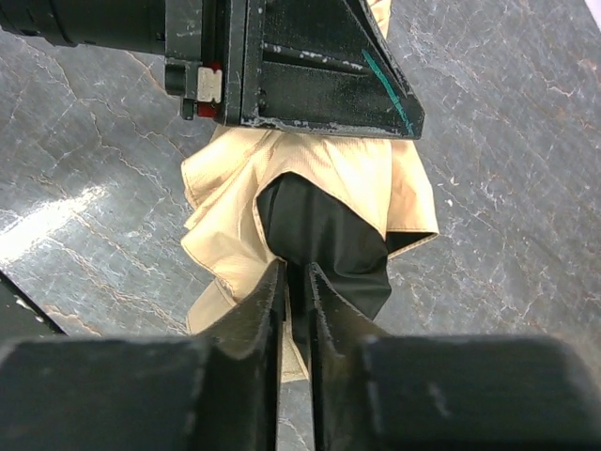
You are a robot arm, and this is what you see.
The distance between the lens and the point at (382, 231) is 159 millimeters.
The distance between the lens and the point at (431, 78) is 398 millimeters.
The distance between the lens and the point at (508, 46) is 437 millimeters.
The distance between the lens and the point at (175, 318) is 307 millimeters.
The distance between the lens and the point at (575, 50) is 475 millimeters.
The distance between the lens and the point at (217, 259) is 137 millimeters.
